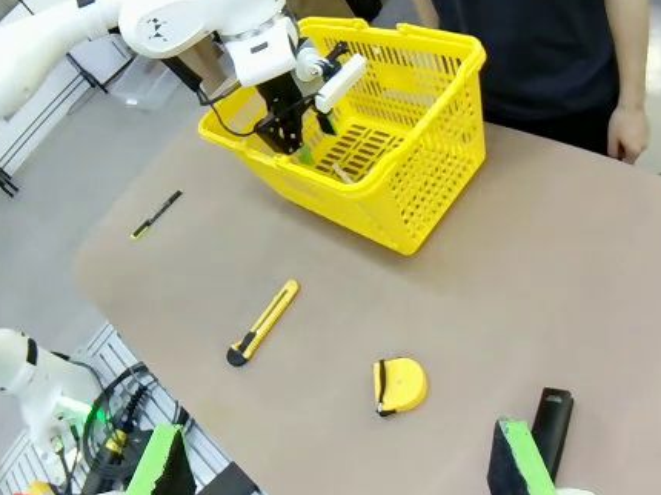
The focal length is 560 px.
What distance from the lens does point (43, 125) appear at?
12.520 feet

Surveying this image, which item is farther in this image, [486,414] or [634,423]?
[486,414]

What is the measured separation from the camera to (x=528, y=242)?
658 mm

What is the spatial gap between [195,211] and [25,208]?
297.8 cm

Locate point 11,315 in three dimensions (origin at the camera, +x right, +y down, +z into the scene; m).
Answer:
(-1.755, 0.365, 2.722)

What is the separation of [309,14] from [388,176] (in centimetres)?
188.9

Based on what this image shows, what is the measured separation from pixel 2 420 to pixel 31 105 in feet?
7.989

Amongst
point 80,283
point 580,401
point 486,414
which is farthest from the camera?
point 80,283

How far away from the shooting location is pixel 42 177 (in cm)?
348.4

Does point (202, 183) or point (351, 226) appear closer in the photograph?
point (351, 226)

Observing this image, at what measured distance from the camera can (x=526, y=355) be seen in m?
0.580

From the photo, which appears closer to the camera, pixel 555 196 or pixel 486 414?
pixel 486 414

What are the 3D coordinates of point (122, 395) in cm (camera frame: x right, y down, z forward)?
(-40.3, 28.5, 100.6)

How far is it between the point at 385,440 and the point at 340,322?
17.5 cm

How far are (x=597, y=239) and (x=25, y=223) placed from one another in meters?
3.477

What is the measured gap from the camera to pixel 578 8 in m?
0.715

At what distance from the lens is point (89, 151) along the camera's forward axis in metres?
3.330

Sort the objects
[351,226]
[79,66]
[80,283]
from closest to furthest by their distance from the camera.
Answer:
[351,226], [80,283], [79,66]

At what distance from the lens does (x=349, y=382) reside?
0.663 m

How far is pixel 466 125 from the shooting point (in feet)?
2.188

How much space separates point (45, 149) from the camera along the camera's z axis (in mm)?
3725

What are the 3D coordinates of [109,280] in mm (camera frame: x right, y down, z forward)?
(-414, 60, 995)

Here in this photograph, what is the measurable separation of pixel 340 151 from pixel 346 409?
1.414 feet
